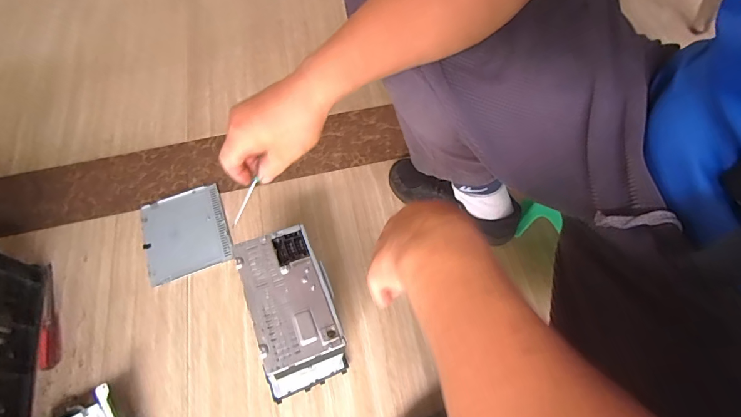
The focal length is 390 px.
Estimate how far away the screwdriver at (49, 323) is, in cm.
69.3
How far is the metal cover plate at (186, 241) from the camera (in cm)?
75.8
